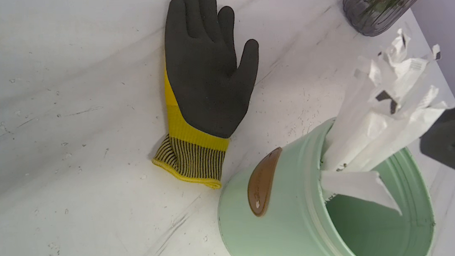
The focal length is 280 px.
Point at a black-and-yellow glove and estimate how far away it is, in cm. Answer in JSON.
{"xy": [207, 86], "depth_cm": 32.5}
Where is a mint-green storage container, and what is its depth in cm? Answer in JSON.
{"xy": [319, 244], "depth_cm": 17.6}
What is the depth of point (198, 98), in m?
0.31
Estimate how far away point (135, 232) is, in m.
0.26
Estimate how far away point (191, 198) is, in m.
0.29
